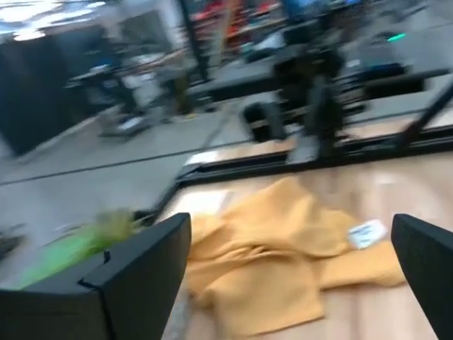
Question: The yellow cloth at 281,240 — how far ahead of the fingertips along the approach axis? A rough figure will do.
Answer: about 27 cm

